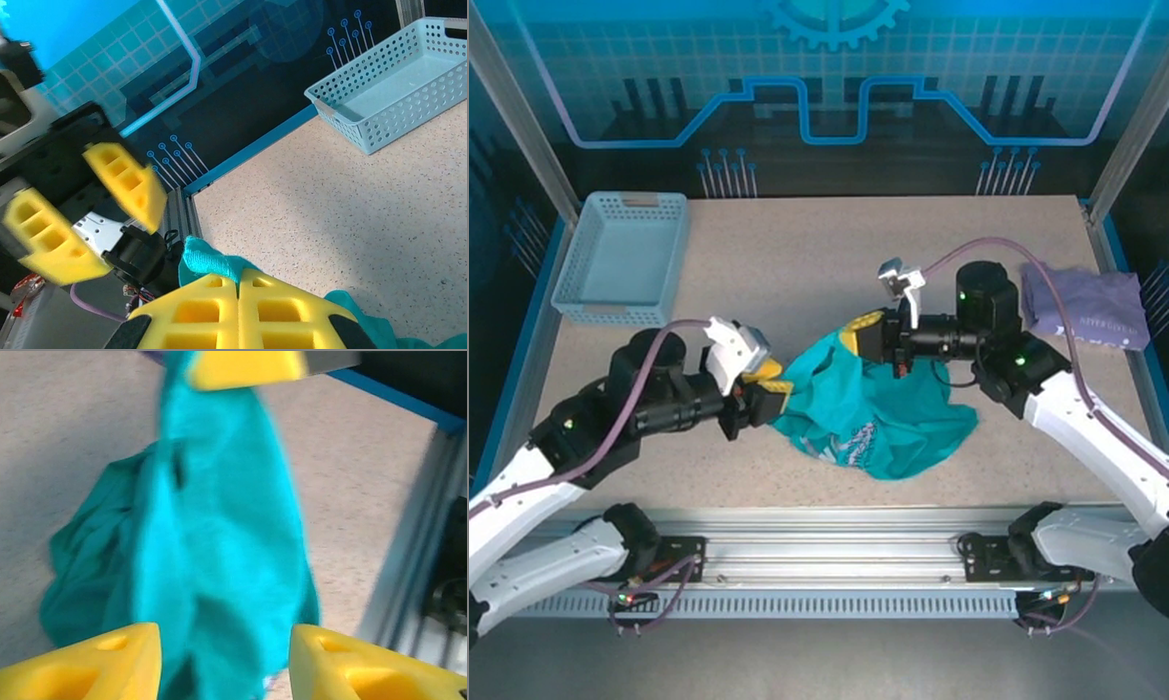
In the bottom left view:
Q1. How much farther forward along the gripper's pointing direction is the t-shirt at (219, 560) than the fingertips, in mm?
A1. Approximately 59 millimetres

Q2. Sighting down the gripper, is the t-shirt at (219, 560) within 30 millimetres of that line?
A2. Yes

